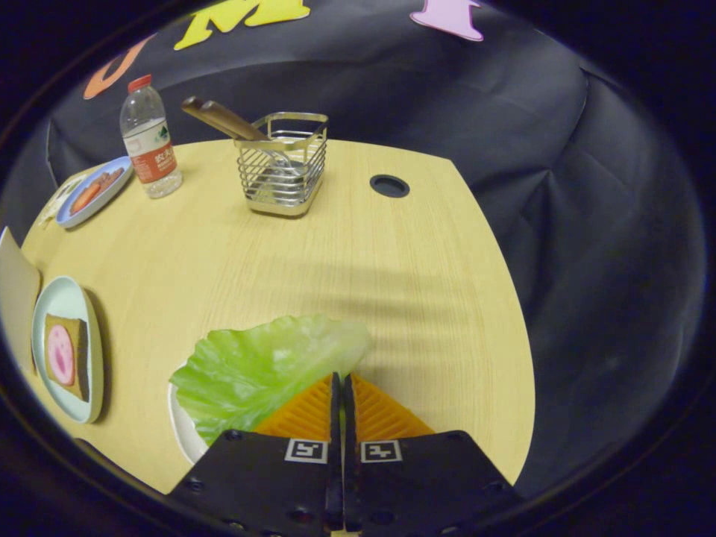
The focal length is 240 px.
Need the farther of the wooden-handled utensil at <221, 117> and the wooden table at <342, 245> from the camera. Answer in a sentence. The wooden table is more distant.
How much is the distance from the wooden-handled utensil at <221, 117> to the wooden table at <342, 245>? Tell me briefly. Roughly 17.9 cm.
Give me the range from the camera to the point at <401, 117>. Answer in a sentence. I'd estimate 45.1 cm.
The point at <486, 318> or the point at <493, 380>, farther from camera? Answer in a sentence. The point at <486, 318> is farther.
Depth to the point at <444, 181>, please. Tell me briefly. Approximately 35.3 cm.
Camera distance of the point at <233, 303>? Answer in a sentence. I'd estimate 18.3 cm.
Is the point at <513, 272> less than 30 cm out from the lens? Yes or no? no
